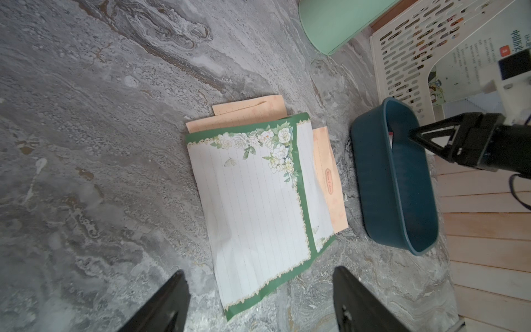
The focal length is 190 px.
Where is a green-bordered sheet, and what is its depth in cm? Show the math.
Pixel: (270, 228)
Opposite edges: (247, 125), (281, 284)
Size in the image = sqrt((281 - 247)^2 + (284 - 125)^2) = 163 px
Physical size ≈ 16.6 cm
Distance = focal length * physical size / size in the image = 190 * 16.6 / 163 = 19.3 cm
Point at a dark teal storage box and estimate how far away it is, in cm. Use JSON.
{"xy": [399, 210], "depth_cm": 27.0}
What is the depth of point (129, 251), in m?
0.146
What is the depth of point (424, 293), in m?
0.416
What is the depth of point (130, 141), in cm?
15.8
